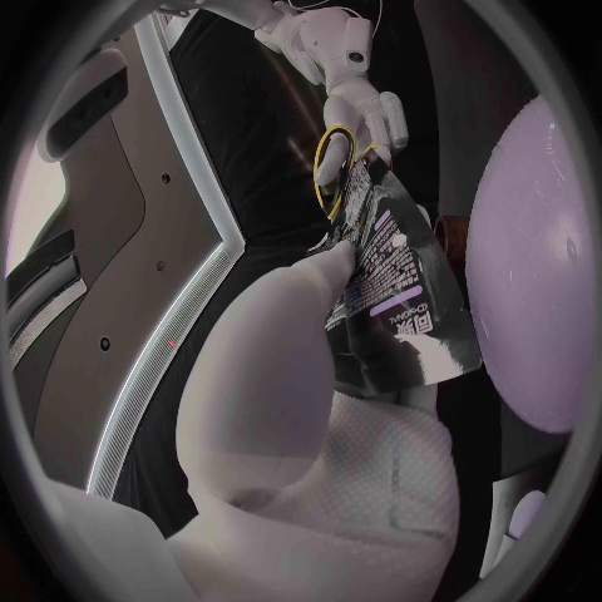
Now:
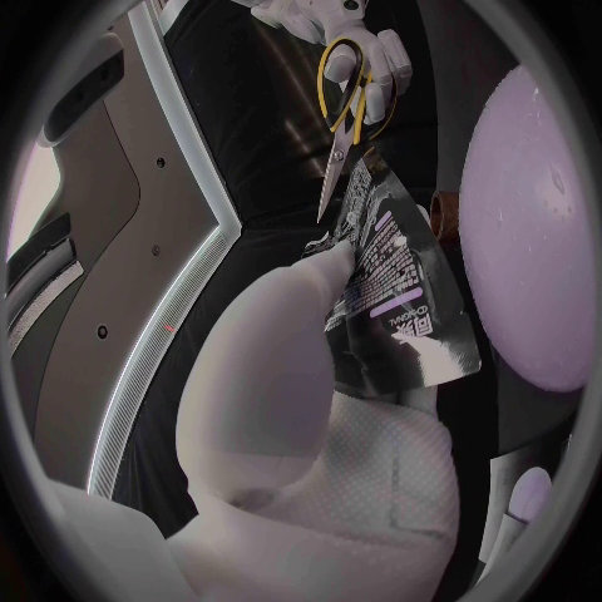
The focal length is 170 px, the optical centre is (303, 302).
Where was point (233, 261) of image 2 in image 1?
[237, 278]
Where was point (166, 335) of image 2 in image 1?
[168, 350]
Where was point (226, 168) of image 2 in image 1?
[230, 185]
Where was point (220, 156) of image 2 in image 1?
[224, 173]
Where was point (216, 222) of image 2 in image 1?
[220, 239]
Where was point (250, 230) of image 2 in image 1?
[253, 247]
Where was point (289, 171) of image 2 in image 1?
[292, 189]
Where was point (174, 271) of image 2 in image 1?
[178, 286]
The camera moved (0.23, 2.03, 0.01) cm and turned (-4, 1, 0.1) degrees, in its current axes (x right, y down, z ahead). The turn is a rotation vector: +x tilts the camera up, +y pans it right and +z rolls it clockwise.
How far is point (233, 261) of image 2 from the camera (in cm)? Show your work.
Same point in image 1: (237, 278)
Lens distortion: too large to triangulate
Depth by eye ≈ 140.1 cm
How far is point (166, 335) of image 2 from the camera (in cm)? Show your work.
Same point in image 1: (168, 350)
Lens distortion: too large to triangulate
Depth by eye ≈ 111.6 cm
